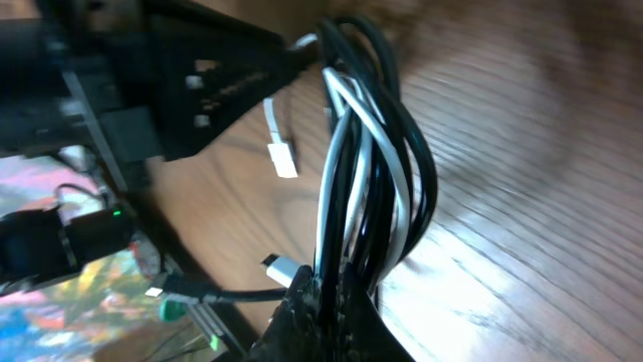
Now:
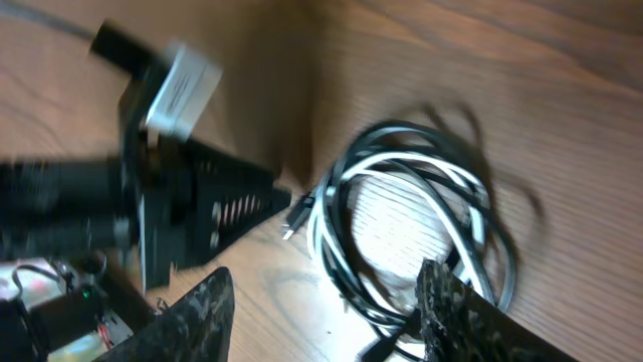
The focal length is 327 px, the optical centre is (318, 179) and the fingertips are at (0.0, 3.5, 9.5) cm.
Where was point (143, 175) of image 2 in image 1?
[74, 39]
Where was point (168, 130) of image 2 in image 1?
out of view
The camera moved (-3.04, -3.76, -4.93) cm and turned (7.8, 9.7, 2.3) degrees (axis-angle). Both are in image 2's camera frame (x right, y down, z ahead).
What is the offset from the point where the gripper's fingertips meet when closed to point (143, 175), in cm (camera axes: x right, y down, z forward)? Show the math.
In image 1: (74, 39)
Lens distortion: small
Without the rotation = (74, 39) rotated by (-7.8, -9.7, -2.3) degrees = (-15, 84)
Parallax in x = -15 − 143 = -158 px
Pixels from centre = -15 − 318 = -333 px
Depth = (focal length × move right − pixels from centre × move ahead) / parallax = (327 × (-3.04) − (-333) × (-4.93)) / (-158) = (-994.08 − 1641.69) / (-158) = -2635.77 / (-158) = 16.7 cm
Right of the camera = (x − centre x) × depth / focal length = (143 − 318) × 16.7 / 327 = -8.9 cm
Down from the camera = (y − centre y) × depth / focal length = (175 − 179) × 16.7 / 327 = -0.2 cm
From the fingertips = (right, down, depth) − fingertips = (-8.9, -0.2, 16.7) − (0.0, 3.5, 9.5) = (-8.9, -3.7, 7.2) cm
Between the fingers? no
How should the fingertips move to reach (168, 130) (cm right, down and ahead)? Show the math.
In image 1: out of view, so can't triangulate
Estimated depth ≈ 17.0 cm
Right of the camera = (x − centre x) × depth / focal length = (168 − 318) × 17.0 / 327 = -7.8 cm
Down from the camera = (y − centre y) × depth / focal length = (130 − 179) × 17.0 / 327 = -2.5 cm
From the fingertips = (right, down, depth) − fingertips = (-7.8, -2.5, 17.0) − (0.0, 3.5, 9.5) = (-7.8, -6.0, 7.5) cm
Between the fingers? no
